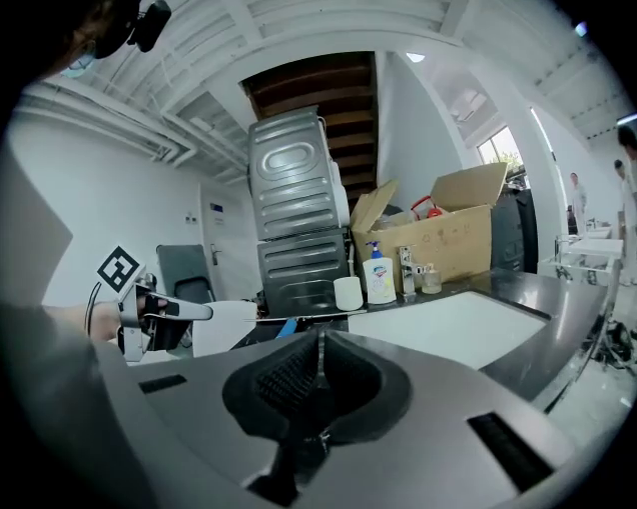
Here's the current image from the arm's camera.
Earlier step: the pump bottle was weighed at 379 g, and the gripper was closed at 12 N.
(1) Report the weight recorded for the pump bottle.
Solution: The pump bottle was weighed at 379 g.
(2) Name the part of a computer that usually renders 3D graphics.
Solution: The graphics card (GPU)
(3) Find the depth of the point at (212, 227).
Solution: 2.22 m
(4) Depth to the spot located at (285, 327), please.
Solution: 0.36 m
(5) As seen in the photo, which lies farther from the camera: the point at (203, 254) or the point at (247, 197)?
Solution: The point at (247, 197)
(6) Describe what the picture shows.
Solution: A wide-angle view past a dark gripper shows a counter with a pump bottle, other small items and an open cardboard box, with stacked grey bins behind and a person's arm with a second device at the left.
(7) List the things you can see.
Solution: Gripper, pump bottle, cardboard box, white cup-like container, grey bins, chair, door, marker tag
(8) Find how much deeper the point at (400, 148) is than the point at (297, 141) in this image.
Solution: 0.55 m
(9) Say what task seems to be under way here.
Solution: Handling or tidying toiletries on a counter
